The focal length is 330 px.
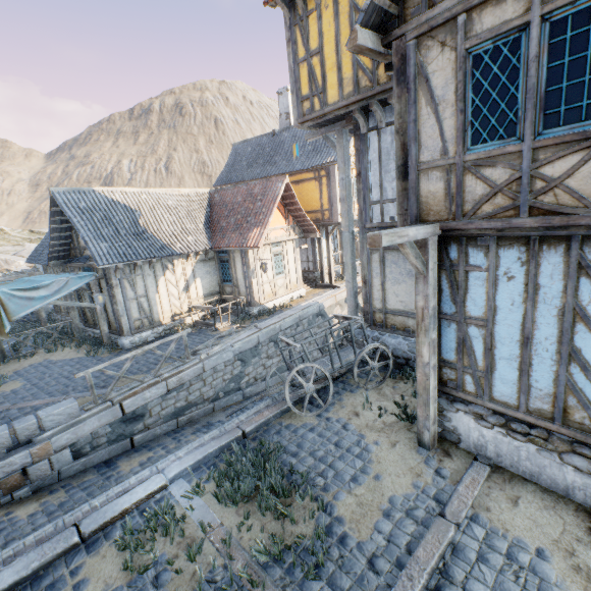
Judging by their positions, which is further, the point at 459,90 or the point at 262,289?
the point at 262,289

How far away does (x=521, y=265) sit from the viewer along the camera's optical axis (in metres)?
4.67

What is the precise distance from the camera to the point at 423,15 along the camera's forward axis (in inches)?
187

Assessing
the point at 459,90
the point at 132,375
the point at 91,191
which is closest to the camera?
the point at 459,90

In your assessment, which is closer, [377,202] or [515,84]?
[515,84]

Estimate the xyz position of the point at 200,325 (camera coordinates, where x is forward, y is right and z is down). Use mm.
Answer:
(14601, -4248, 1344)

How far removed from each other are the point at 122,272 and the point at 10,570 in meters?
10.2

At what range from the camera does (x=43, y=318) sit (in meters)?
17.0

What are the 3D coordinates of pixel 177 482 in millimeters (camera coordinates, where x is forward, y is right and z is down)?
(5914, -2121, 3374)

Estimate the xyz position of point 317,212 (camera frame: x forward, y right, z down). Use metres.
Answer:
(18.68, 1.26, -4.76)

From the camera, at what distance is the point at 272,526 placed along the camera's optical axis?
16.0 ft

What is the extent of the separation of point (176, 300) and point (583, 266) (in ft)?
46.9

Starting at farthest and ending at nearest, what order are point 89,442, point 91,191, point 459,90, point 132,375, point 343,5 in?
point 91,191
point 132,375
point 89,442
point 343,5
point 459,90

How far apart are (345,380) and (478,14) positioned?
7.64 metres

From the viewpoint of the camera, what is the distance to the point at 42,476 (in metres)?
7.53

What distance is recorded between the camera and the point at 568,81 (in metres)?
3.72

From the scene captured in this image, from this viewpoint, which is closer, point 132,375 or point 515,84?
point 515,84

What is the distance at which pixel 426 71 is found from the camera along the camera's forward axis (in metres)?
4.89

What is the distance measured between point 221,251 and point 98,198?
5556 mm

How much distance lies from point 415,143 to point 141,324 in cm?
1256

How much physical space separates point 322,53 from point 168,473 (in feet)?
32.6

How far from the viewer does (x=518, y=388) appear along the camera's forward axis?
5076 millimetres

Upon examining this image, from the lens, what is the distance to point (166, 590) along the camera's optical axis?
13.7ft
